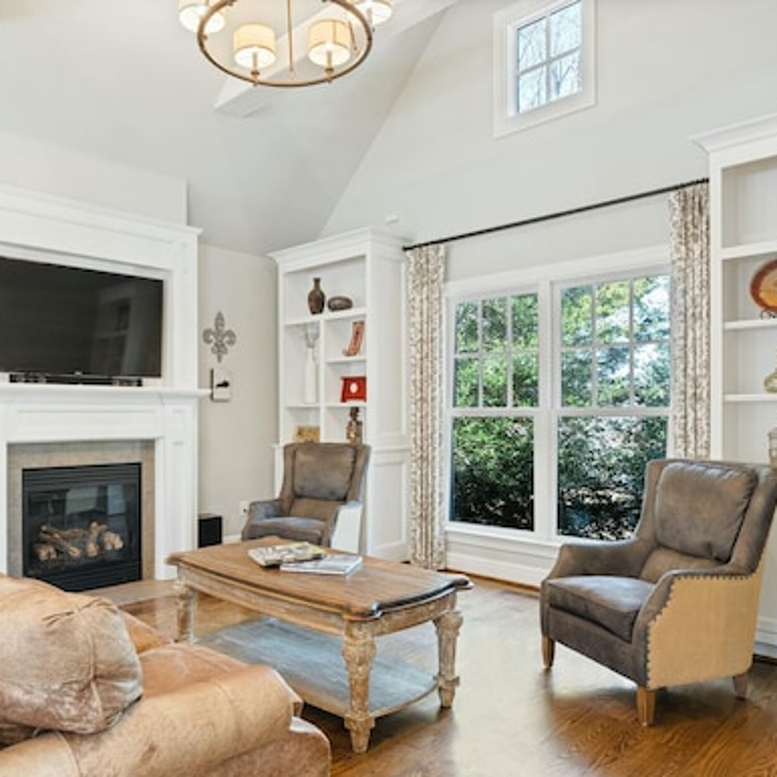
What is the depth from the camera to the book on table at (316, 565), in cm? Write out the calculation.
Edge pixels: (280, 565), (361, 565)
Physical span across the line of sight ≈ 35.8 cm
Span in pixels = 361 - 280 = 81 px
Focal length ≈ 700 px
Depth = focal length * physical span / span in pixels = 700 * 35.8 / 81 = 309.4 cm
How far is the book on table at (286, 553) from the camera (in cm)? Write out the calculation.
Edge pixels: (251, 560), (322, 547)
Physical span across the line of sight ≈ 33.2 cm
Span in pixels = sqrt((322 - 251)^2 + (560 - 547)^2) = 72 px
Depth = focal length * physical span / span in pixels = 700 * 33.2 / 72 = 322.8 cm
